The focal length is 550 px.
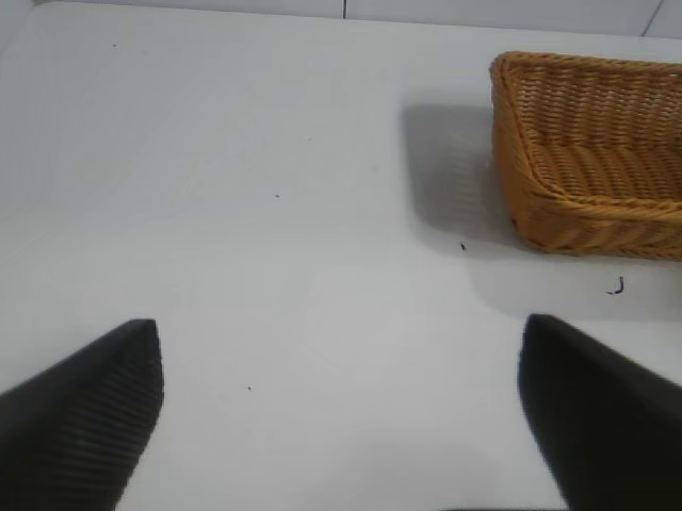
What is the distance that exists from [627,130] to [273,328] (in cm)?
39.3

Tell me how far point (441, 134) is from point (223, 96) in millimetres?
229

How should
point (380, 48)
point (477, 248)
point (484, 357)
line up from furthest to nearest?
point (380, 48) > point (477, 248) > point (484, 357)

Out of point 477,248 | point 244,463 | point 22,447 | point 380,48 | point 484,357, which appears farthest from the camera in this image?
point 380,48

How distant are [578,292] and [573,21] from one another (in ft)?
1.337

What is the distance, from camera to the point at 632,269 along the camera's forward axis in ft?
1.541

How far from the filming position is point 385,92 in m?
0.597

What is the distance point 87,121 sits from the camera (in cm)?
53.3

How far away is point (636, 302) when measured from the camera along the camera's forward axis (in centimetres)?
45.0

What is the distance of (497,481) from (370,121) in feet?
1.165

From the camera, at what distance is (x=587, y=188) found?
504 millimetres

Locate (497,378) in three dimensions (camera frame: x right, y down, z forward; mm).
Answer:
(108, 99, 400)

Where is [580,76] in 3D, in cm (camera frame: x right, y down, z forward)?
(21.2, -15.0, 50.4)

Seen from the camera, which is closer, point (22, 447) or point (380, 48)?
point (22, 447)

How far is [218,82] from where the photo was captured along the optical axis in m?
0.585

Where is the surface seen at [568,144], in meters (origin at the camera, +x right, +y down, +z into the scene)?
(0.217, -0.096, 0.545)

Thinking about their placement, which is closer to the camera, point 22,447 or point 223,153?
point 22,447

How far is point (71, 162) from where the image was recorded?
1.637 ft

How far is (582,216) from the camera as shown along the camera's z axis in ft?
1.229

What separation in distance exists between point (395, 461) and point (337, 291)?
0.135 m

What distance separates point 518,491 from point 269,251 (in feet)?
0.824

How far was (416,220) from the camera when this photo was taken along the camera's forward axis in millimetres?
487

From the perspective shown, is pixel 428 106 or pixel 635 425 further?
pixel 428 106
